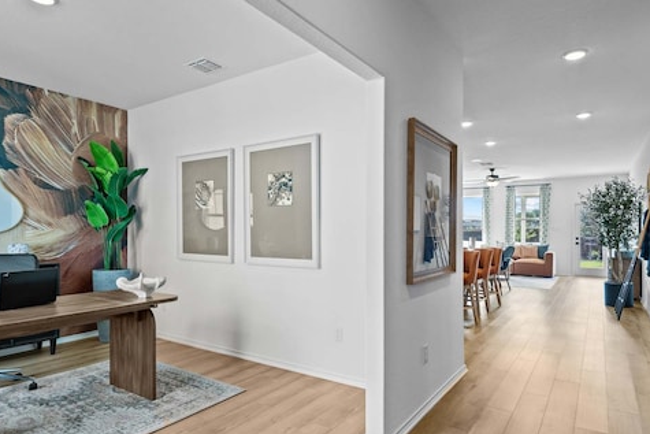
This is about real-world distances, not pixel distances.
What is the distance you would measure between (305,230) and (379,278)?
1.36m

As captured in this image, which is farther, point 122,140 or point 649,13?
point 122,140

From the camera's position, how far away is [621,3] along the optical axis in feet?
8.02

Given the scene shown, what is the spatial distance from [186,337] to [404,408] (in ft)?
9.26

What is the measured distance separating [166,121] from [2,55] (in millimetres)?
1457

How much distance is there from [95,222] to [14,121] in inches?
48.1

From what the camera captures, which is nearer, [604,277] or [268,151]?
[268,151]

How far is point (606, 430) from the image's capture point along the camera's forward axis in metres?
2.30

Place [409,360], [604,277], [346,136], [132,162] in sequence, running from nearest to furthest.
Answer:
[409,360] → [346,136] → [132,162] → [604,277]

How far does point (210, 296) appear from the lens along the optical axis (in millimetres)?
4153

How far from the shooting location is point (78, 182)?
15.4 feet

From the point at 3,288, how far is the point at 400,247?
92.0 inches

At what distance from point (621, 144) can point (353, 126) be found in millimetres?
5674

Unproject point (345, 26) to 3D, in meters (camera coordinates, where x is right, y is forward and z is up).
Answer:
(0.10, 1.90, 0.89)

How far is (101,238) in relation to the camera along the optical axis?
4872mm

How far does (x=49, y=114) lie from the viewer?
14.6 ft

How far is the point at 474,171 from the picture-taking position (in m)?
9.78

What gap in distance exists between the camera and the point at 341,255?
3260 millimetres

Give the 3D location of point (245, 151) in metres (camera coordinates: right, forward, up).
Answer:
(-0.74, 3.85, 0.61)

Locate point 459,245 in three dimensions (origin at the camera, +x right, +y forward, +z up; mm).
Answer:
(1096, 3215, -234)

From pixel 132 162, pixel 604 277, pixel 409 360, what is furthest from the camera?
pixel 604 277

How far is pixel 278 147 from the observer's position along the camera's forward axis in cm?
362

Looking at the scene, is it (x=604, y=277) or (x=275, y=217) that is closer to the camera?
(x=275, y=217)
